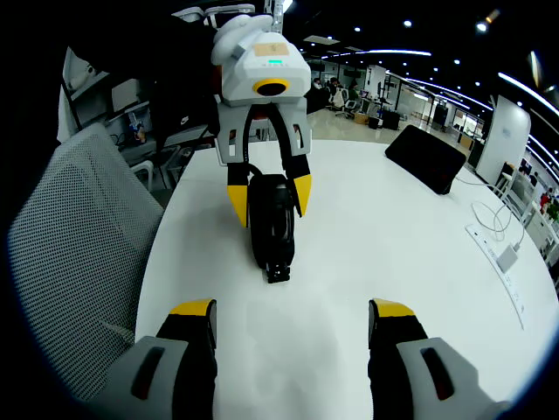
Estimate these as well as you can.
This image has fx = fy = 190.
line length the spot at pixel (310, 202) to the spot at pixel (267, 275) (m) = 0.150
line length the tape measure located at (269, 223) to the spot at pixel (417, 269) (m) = 0.206
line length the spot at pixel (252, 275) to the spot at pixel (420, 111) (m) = 6.361
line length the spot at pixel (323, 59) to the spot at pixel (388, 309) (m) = 6.607
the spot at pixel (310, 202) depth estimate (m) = 0.299
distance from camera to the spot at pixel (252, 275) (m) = 0.196
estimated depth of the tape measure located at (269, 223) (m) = 0.173
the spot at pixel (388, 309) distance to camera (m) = 0.080
